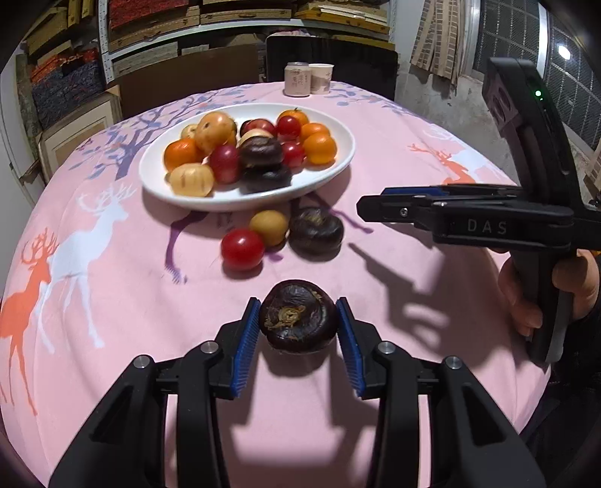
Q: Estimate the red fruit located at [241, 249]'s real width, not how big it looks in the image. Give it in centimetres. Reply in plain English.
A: The span of the red fruit located at [241, 249] from edge to edge is 3.1 cm.
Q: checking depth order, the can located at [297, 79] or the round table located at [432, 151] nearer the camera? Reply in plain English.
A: From the camera's viewpoint, the closer of the can located at [297, 79] and the round table located at [432, 151] is the round table.
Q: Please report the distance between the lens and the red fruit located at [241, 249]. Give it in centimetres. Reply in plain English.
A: The camera sees the red fruit located at [241, 249] at a depth of 14.9 cm.
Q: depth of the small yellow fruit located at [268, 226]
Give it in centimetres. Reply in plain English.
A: The range from the camera to the small yellow fruit located at [268, 226] is 16.9 cm.
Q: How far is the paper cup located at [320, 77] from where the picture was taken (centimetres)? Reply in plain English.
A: The paper cup located at [320, 77] lies at roughly 46.9 cm from the camera.
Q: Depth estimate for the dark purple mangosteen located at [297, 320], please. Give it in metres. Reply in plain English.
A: The distance from the camera to the dark purple mangosteen located at [297, 320] is 0.105 m.
